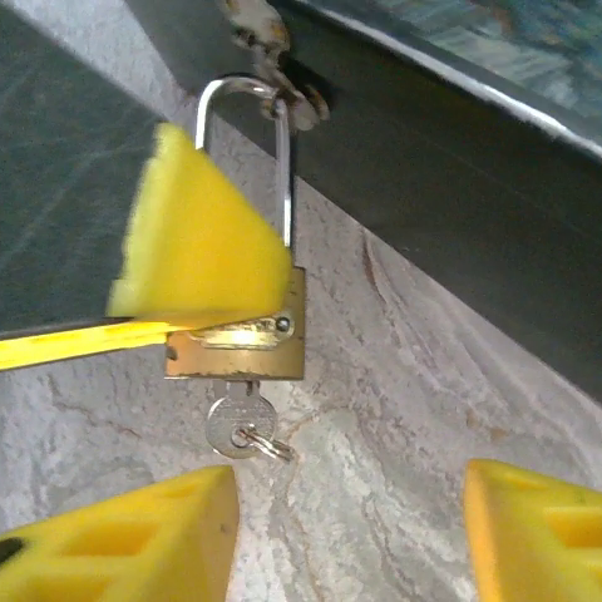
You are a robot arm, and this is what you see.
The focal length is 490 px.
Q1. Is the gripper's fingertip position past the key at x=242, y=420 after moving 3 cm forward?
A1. yes

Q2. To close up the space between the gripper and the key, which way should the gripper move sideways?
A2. left

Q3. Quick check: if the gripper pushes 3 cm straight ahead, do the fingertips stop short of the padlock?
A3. no

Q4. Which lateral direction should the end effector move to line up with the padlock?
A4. left

